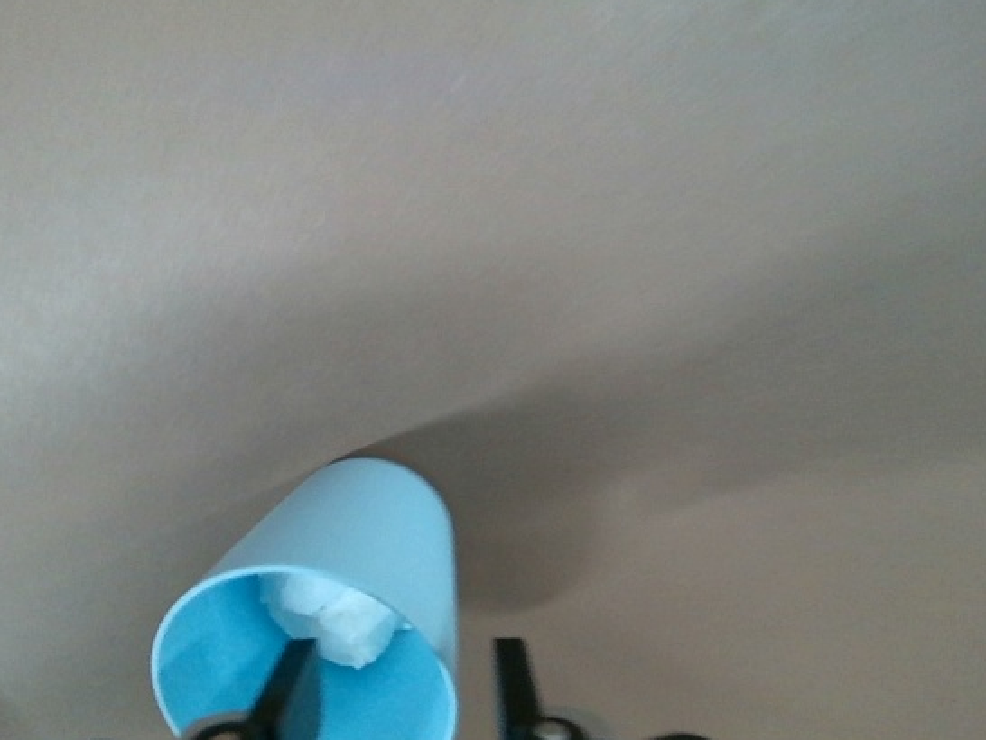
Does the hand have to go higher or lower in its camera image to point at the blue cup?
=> up
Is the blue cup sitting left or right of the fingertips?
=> left
